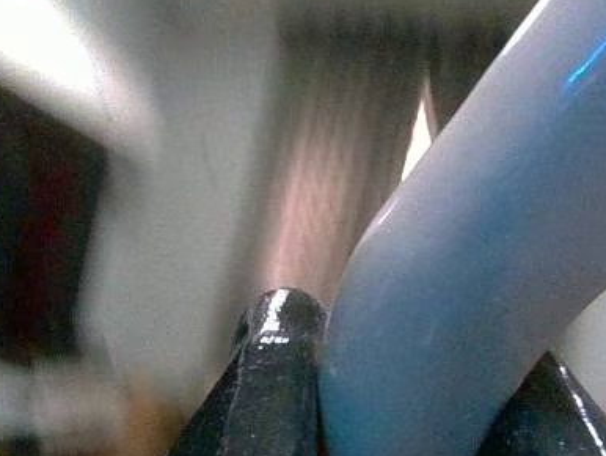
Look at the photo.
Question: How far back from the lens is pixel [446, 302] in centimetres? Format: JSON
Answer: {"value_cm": 6.1}

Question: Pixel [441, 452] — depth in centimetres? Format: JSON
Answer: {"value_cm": 6.6}

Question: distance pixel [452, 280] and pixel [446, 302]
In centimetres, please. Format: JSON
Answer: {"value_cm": 0.2}

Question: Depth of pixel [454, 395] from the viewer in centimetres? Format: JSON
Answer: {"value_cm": 6.3}

